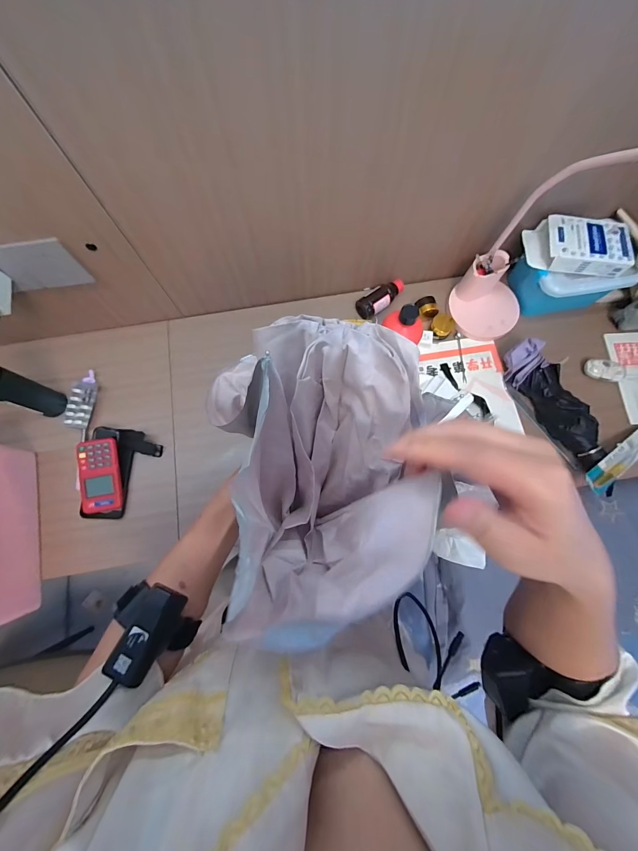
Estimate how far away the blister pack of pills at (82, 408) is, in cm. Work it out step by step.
Endpoints: (88, 381), (74, 429)
Real span ≈ 9.7 cm
Apparent span = √((88 − 74)² + (429 − 381)²) = 50 px
Focal length ≈ 310 px
Distance = focal length × real span / apparent span = 310 × 9.7 / 50 = 60.1 cm
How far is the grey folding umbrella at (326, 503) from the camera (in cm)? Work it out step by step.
Endpoints: (313, 316), (313, 649)
Real span ≈ 27.3 cm
Apparent span = 649 − 316 = 333 px
Distance = focal length × real span / apparent span = 310 × 27.3 / 333 = 25.4 cm
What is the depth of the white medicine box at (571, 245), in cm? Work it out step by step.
Endpoints: (521, 240), (634, 250)
Real span ≈ 20.6 cm
Apparent span = √((634 − 521)² + (250 − 240)²) = 113 px
Distance = focal length × real span / apparent span = 310 × 20.6 / 113 = 56.5 cm
